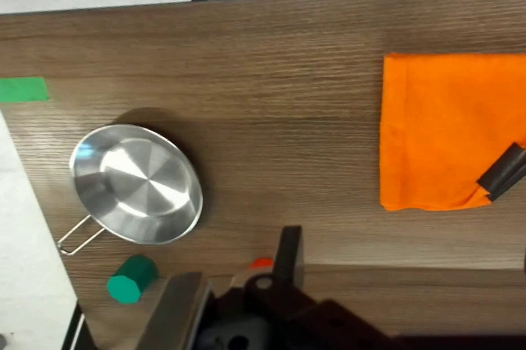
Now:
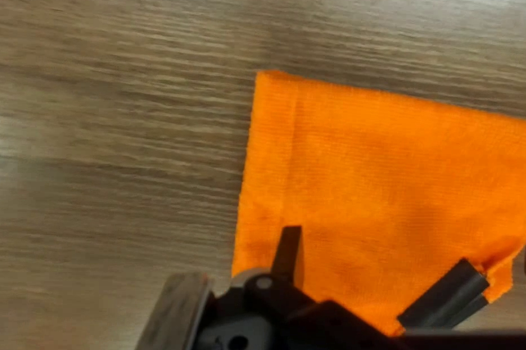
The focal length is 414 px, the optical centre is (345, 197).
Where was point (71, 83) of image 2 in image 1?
[290, 78]
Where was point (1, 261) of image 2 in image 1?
[262, 176]
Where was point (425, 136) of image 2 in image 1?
[480, 75]
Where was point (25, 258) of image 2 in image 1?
[273, 173]
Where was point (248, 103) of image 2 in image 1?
[379, 72]
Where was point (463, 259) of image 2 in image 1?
[513, 143]
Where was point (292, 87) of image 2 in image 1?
[403, 61]
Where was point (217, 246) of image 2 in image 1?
[368, 154]
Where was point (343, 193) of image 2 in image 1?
[436, 114]
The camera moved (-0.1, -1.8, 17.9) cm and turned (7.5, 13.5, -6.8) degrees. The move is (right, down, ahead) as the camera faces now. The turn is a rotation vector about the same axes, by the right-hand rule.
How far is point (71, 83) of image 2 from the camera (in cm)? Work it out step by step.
Same point in image 1: (290, 78)
Lens distortion: small
With the camera's turn undone = (290, 78) rotated by (-7.5, -13.5, 6.8) degrees = (201, 118)
Parallax in x = 201 - 71 = 130 px
Pixels from centre = 201 - 345 = -144 px
Depth = (focal length * move right - pixels from centre * move ahead) / parallax = (414 * (-0.1) - (-144) * 17.9) / 130 = (-41.4 - (-2577.6)) / 130 = 2536.2 / 130 = 19.5 cm
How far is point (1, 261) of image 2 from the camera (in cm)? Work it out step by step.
Same point in image 1: (262, 176)
Lens distortion: small
With the camera's turn undone = (262, 176) rotated by (-7.5, -13.5, 6.8) degrees = (154, 214)
Parallax in x = 154 - 1 = 153 px
Pixels from centre = 154 - 345 = -191 px
Depth = (focal length * move right - pixels from centre * move ahead) / parallax = (414 * (-0.1) - (-191) * 17.9) / 153 = (-41.4 - (-3418.9)) / 153 = 3377.5 / 153 = 22.1 cm
